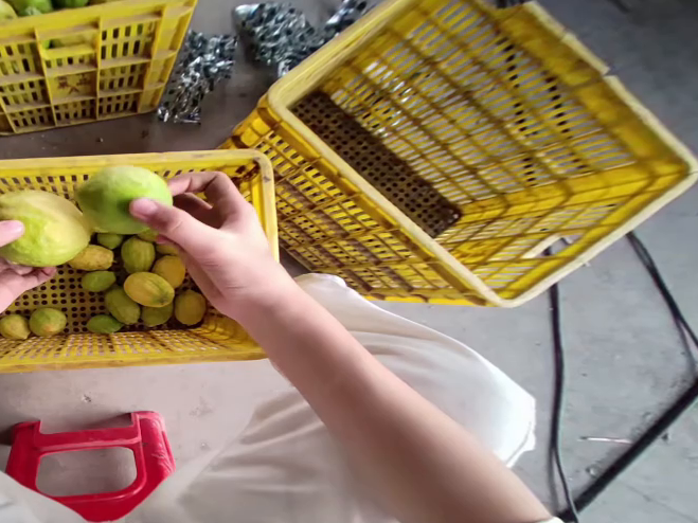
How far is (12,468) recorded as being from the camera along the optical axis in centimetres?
31.1

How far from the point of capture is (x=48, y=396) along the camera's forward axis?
0.456m

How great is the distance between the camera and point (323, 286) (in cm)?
52.9

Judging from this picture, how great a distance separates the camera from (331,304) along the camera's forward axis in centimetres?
45.9

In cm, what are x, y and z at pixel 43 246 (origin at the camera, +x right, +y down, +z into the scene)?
(-15.5, -2.2, 15.5)

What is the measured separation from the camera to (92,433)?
44.2 centimetres

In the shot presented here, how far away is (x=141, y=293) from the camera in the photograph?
49.1cm

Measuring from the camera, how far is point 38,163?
1.017 feet

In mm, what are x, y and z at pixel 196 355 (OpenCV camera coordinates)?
(-140, 146, 395)

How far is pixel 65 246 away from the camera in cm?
16.9

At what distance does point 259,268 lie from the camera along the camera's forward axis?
0.209 m

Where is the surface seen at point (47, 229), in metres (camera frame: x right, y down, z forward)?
(-0.150, -0.036, 0.156)

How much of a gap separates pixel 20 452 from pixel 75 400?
0.159 m

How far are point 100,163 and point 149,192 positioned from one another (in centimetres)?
25.5
